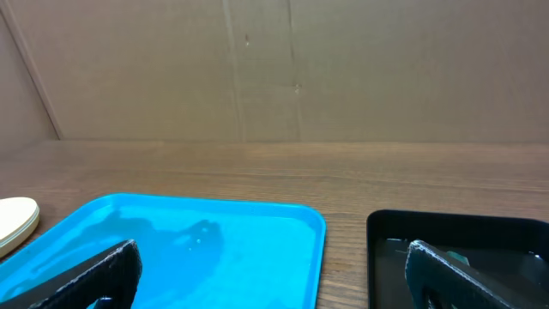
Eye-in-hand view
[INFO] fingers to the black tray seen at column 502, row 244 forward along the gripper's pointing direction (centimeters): 16.3
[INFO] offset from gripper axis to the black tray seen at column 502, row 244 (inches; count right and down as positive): 9.9, 5.7
